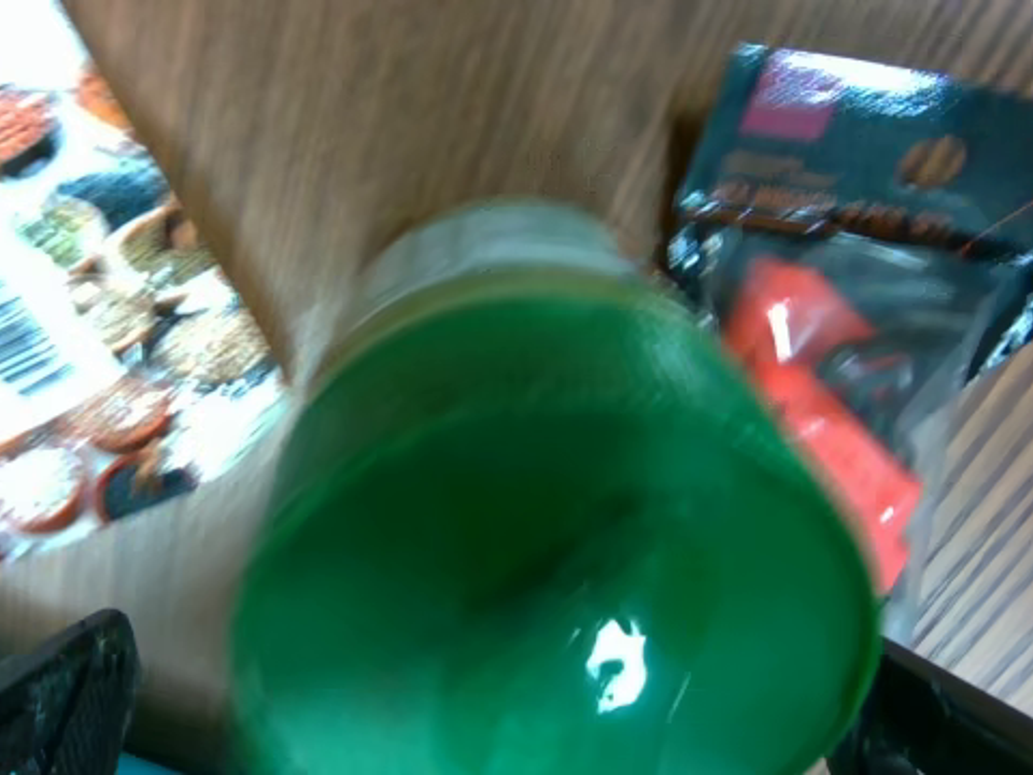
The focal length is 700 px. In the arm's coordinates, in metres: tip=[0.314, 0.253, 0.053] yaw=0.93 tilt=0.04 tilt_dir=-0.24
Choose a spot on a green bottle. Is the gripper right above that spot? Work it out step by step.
Green bottle: pixel (558, 590)
Spot straight below the gripper: (470, 417)
Gap right in the image ≈ 0.008 m
Gap up in the image ≈ 0.028 m (measured in the arm's xy plane; from this camera angle, the point appears below the landing spot)
Image right, in the arm's axes = (cos(yaw), sin(yaw)) = (cos(0.93), sin(0.93)) = (0.598, 0.802)
Image up, in the arm's axes = (-sin(yaw), cos(yaw)) = (-0.802, 0.598)
Move = gap right · image right + gap up · image up = 0.008 · (0.598, 0.802) + 0.028 · (-0.802, 0.598) = (-0.018, 0.023) m
Target = tip + move = (0.314, 0.253) + (-0.018, 0.023) = (0.296, 0.276) m
Length of the move = √((-0.018)² + 0.023²) = 0.029 m
Lined up (within 0.02 m)? 0.029 ≥ 0.02, so no
